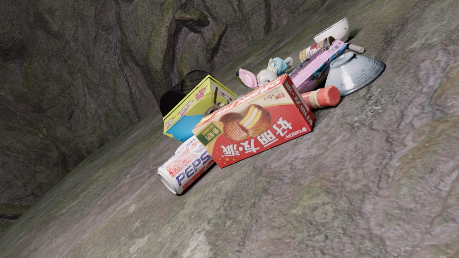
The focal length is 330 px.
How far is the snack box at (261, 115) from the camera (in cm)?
69.0
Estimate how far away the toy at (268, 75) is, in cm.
106.4
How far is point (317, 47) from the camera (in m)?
0.973
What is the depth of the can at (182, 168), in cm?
78.1
